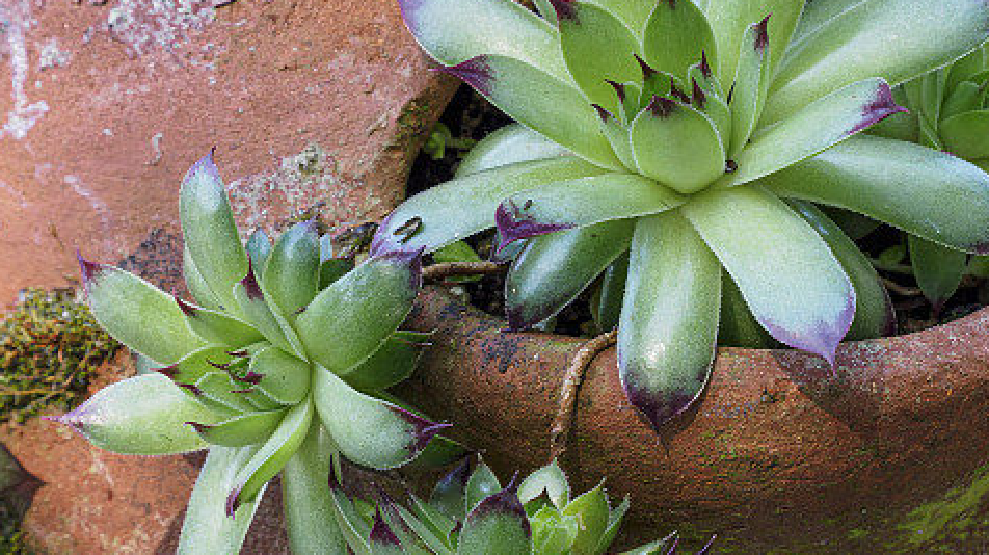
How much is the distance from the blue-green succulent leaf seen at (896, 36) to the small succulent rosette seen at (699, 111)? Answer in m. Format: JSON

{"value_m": 0.036}

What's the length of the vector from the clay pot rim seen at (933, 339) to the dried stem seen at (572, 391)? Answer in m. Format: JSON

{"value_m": 0.053}

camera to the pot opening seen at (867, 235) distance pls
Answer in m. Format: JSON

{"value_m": 0.379}

